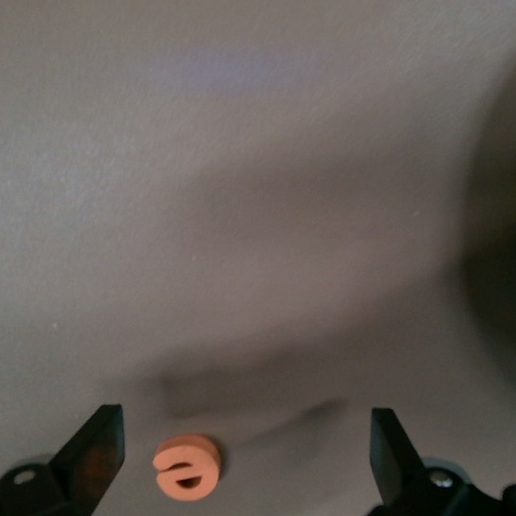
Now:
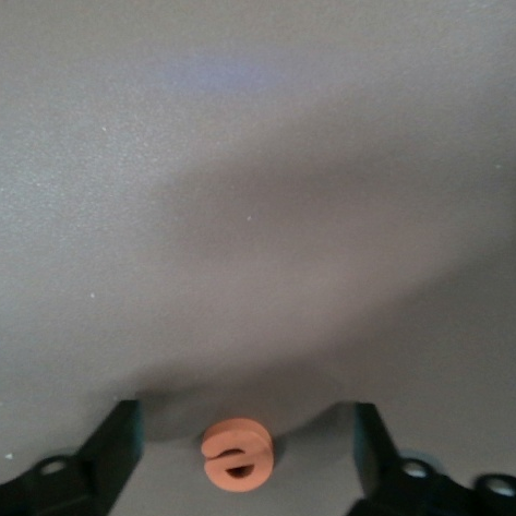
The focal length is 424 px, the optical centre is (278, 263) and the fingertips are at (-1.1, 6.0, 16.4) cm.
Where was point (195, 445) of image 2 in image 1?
[149, 459]
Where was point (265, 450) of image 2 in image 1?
[211, 463]
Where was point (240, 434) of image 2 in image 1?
[188, 449]
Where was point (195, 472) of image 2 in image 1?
[149, 484]
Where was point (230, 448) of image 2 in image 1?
[179, 462]
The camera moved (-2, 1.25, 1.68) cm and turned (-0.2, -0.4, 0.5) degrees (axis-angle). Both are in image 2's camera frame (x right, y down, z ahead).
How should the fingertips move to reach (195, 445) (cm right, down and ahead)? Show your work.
Match in image 1: (149, 459)
Lens distortion: small
Corrected for the turn = (149, 459) rotated by (0.2, 0.4, -0.5) degrees = (154, 458)
Parallax in x = 154 − 195 = -41 px
Pixels from centre = 154 − 278 = -124 px
Depth = (focal length × move right − pixels from centre × move ahead) ÷ parallax = (424 × (-2) − (-124) × 1.68) ÷ (-41) = (-848 − (-208.32)) ÷ (-41) = -639.68 ÷ (-41) = 15.6 cm
Right of the camera = (x − centre x) × depth ÷ focal length = (195 − 278) × 15.6 ÷ 424 = -3.1 cm
Down from the camera = (y − centre y) × depth ÷ focal length = (445 − 263) × 15.6 ÷ 424 = 6.7 cm
Offset = (right, down, depth) − fingertips = (-3.1, 6.7, 15.6) − (-1.1, 6.0, 16.4) = (-2.0, 0.7, -0.8) cm
Is that point where the fingertips would close? maybe
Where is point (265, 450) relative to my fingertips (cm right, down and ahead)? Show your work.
Match in image 1: (211, 463)
Lens distortion: small
Corrected for the turn = (211, 463) rotated by (0.2, 0.4, -0.5) degrees = (216, 462)
Parallax in x = 216 − 265 = -49 px
Pixels from centre = 216 − 278 = -62 px
Depth = (focal length × move right − pixels from centre × move ahead) ÷ parallax = (424 × (-2) − (-62) × 1.68) ÷ (-49) = (-848 − (-104.16)) ÷ (-49) = -743.84 ÷ (-49) = 15.2 cm
Right of the camera = (x − centre x) × depth ÷ focal length = (265 − 278) × 15.2 ÷ 424 = -0.5 cm
Down from the camera = (y − centre y) × depth ÷ focal length = (450 − 263) × 15.2 ÷ 424 = 6.7 cm
Offset = (right, down, depth) − fingertips = (-0.5, 6.7, 15.2) − (-1.1, 6.0, 16.4) = (0.6, 0.7, -1.2) cm
Is that point where the fingertips would close? yes
